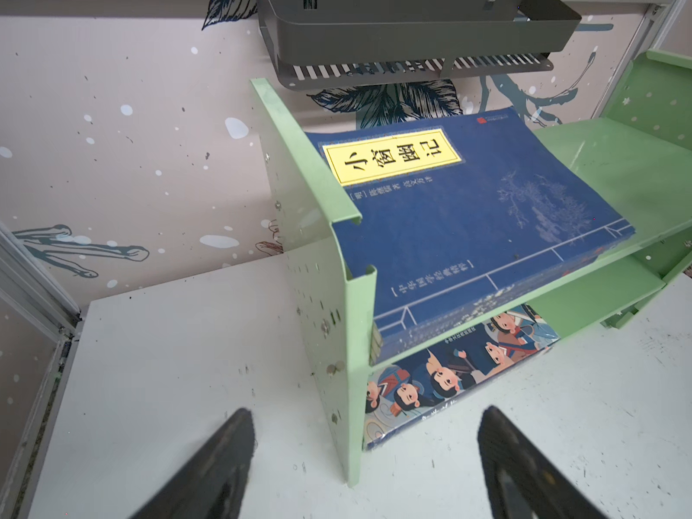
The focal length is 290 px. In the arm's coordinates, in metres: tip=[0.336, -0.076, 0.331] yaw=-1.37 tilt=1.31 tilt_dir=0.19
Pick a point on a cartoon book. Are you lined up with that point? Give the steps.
Cartoon book: pixel (446, 373)
Spot straight below the gripper: below the picture
Offset right in the picture ≈ 0.086 m
Offset up in the picture ≈ 0.103 m
Picture right, in the arm's axes = (cos(yaw), sin(yaw)) = (cos(-1.37), sin(-1.37)) = (0.199, -0.980)
Picture up, in the arm's axes = (-sin(yaw), cos(yaw)) = (0.980, 0.199)
Move = offset right · picture right + offset up · picture up = 0.086 · (0.199, -0.980) + 0.103 · (0.980, 0.199) = (0.118, -0.064) m
New position = tip + move = (0.336, -0.076) + (0.118, -0.064) = (0.454, -0.140) m
Distance to move = √(0.118² + (-0.064)²) = 0.134 m
Lined up (within 0.02 m)? 0.134 ≥ 0.02, so no
